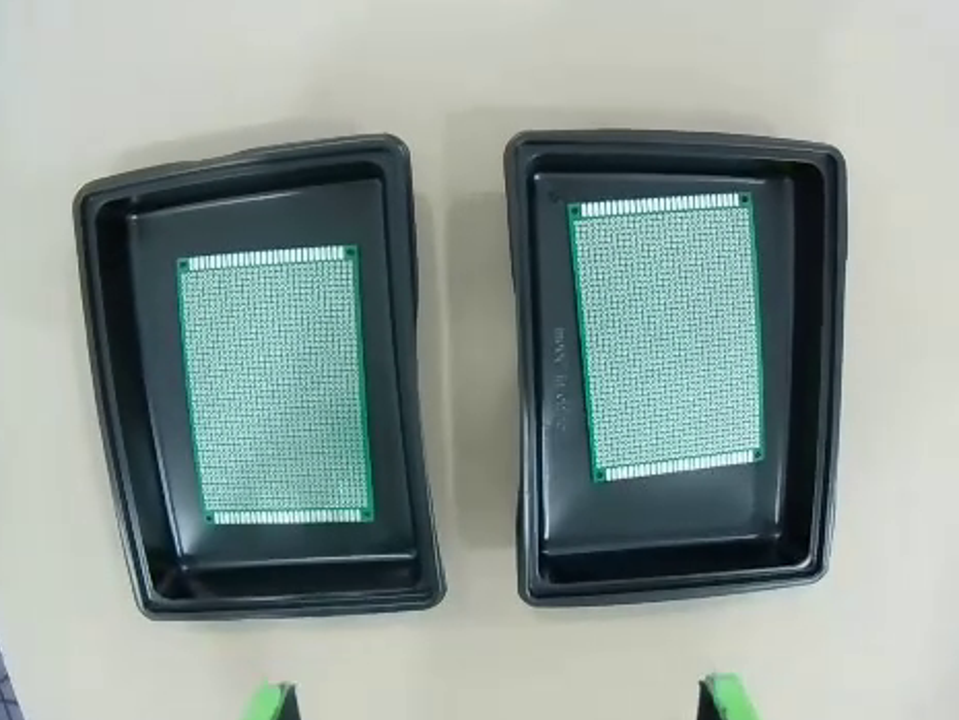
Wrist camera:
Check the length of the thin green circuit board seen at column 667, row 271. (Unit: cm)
Looks like 12.0cm.

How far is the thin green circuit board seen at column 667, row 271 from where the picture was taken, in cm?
30.1cm or so.

